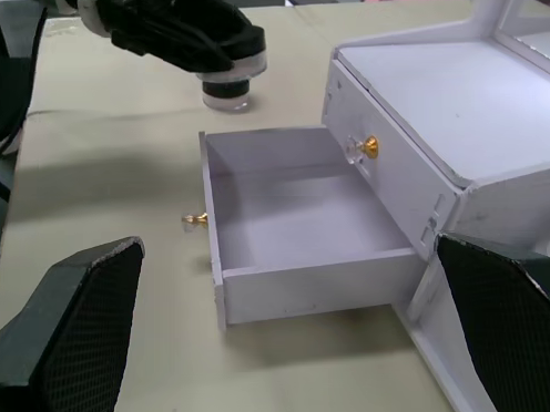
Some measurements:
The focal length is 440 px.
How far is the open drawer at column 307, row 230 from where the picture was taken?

33.0 centimeters

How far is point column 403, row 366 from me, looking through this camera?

26.0 centimeters

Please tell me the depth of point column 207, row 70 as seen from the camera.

28.7 centimeters

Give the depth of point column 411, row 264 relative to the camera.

25.5 centimeters

